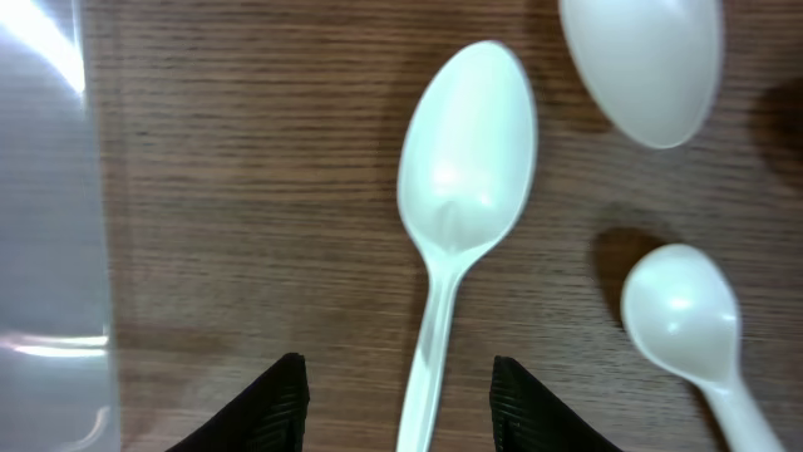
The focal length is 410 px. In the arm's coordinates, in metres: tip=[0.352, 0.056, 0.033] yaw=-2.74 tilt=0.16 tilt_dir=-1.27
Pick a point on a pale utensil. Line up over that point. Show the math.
Pale utensil: at (467, 167)
Where the gripper would land: (396, 292)
Gap right in the image ≈ 0.020 m
Gap up in the image ≈ 0.044 m
Image right, in the arm's axes = (cos(yaw), sin(yaw)) = (cos(-2.74), sin(-2.74)) = (-0.920, -0.391)
Image up, in the arm's axes = (-sin(yaw), cos(yaw)) = (0.391, -0.920)
Move = gap right × image right + gap up × image up = 0.020 × (-0.920, -0.391) + 0.044 × (0.391, -0.920) = (-0.001, -0.048) m
New position = tip + move = (0.352, 0.056) + (-0.001, -0.048) = (0.351, 0.008) m
Length of the move = √((-0.001)² + (-0.048)²) = 0.048 m
Lined up already (within 0.02 m)? 0.048 ≥ 0.02, so no
